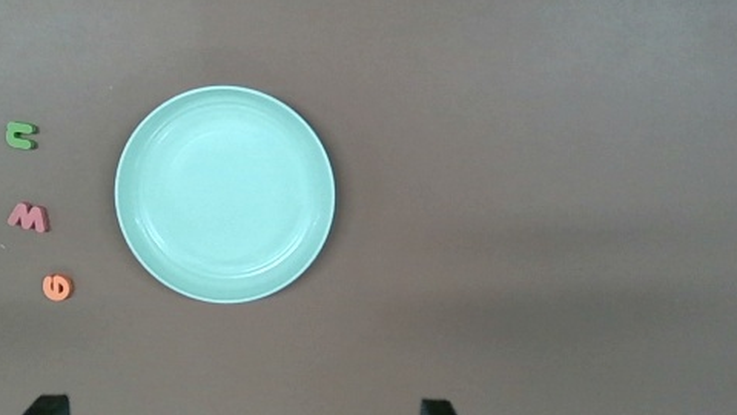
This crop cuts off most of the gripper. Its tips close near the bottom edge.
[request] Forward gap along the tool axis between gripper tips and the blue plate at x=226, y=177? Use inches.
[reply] Around 15.5 in
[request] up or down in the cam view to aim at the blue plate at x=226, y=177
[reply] Up
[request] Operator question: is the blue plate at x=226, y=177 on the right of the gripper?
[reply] No
